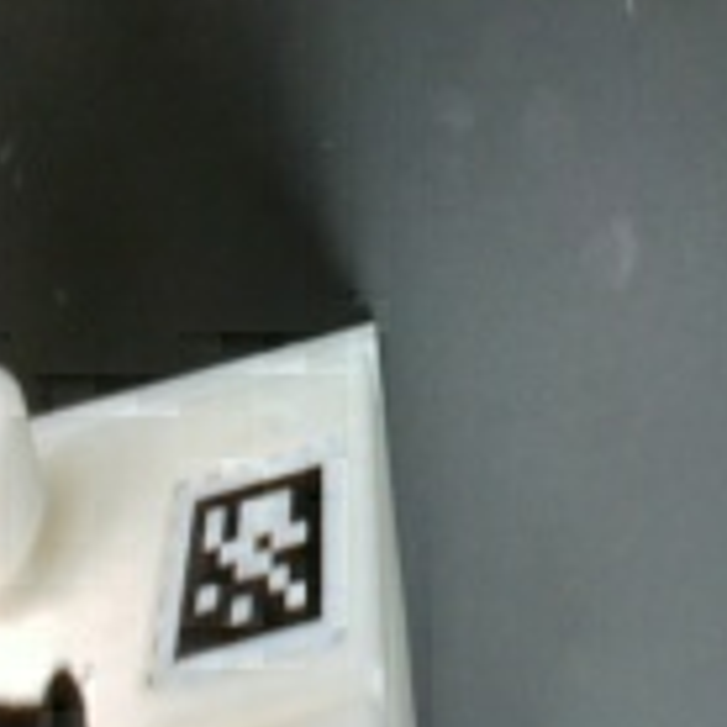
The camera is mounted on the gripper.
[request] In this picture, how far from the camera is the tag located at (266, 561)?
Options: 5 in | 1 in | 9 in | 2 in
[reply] 5 in
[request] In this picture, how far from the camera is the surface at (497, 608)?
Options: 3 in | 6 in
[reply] 6 in
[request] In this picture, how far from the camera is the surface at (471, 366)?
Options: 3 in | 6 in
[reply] 6 in
